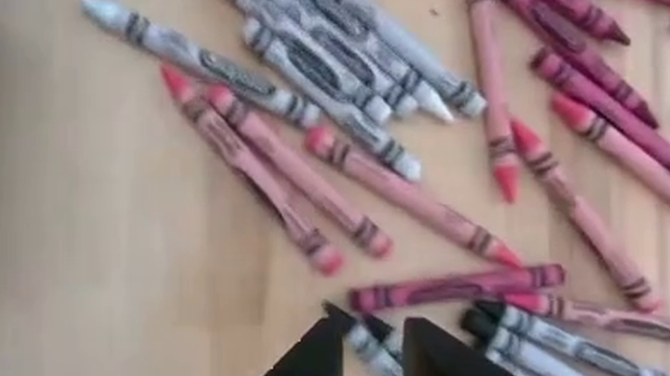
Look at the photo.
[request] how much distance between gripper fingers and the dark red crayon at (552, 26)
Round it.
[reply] About 17 centimeters from the dark red crayon at (552, 26).
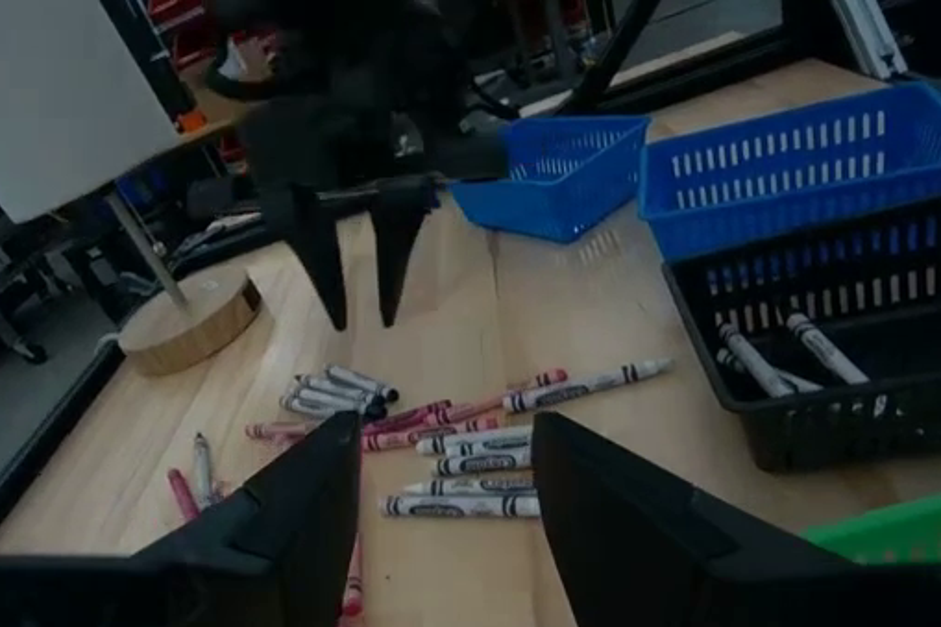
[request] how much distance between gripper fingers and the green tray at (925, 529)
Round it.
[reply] About 14 centimeters from the green tray at (925, 529).
